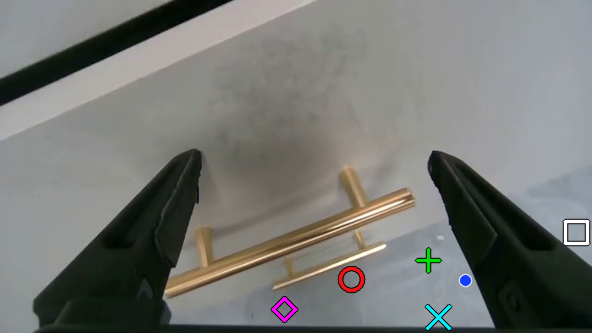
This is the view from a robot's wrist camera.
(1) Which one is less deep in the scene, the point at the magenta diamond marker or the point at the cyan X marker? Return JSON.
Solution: {"estimate": "point at the cyan X marker"}
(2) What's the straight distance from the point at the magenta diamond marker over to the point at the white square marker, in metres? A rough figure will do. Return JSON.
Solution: {"estimate_m": 0.52}
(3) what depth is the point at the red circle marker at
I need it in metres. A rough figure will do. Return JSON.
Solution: {"estimate_m": 0.56}
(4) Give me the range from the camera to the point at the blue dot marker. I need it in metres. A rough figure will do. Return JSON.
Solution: {"estimate_m": 0.51}
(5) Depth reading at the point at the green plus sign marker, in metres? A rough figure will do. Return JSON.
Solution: {"estimate_m": 0.54}
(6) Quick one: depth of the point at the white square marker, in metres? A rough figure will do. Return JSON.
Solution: {"estimate_m": 0.49}
